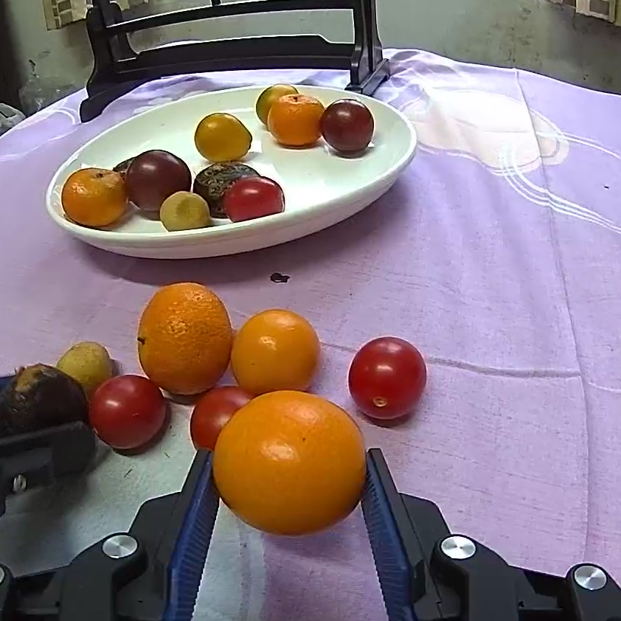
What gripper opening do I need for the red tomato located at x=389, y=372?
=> 2.8 cm
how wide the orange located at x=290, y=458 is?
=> 3.7 cm
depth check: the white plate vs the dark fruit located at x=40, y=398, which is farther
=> the white plate
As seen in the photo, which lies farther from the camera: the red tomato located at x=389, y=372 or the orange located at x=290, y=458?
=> the red tomato
